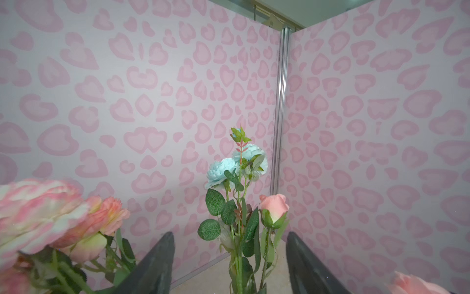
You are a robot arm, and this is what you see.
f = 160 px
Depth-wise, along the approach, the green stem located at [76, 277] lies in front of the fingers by 1.9cm.
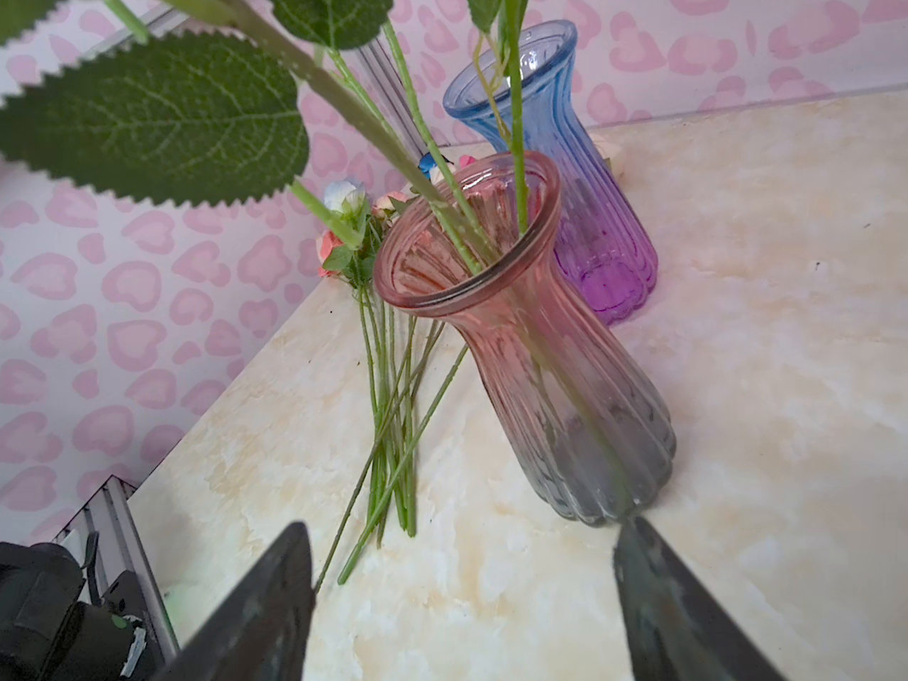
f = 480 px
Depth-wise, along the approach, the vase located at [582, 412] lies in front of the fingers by 13.8cm.
